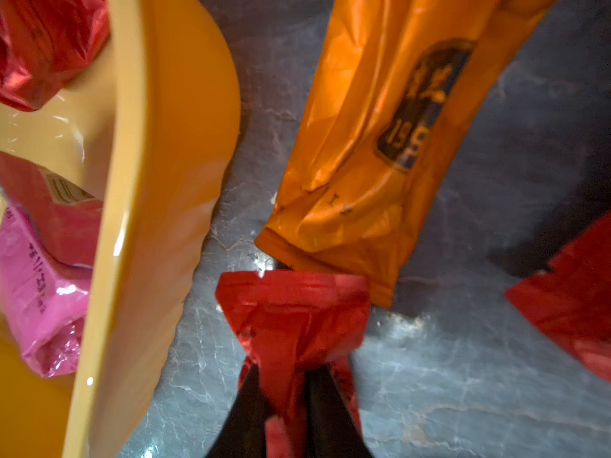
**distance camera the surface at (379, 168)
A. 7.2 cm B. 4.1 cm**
A

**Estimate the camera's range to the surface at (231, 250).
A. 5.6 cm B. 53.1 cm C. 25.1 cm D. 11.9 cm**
D

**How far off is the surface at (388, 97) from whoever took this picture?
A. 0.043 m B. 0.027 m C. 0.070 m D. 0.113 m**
C

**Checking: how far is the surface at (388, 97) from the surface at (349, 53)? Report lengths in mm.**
20 mm.

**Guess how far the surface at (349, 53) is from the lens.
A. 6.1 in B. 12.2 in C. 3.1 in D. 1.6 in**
C

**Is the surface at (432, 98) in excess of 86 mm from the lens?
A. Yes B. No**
B

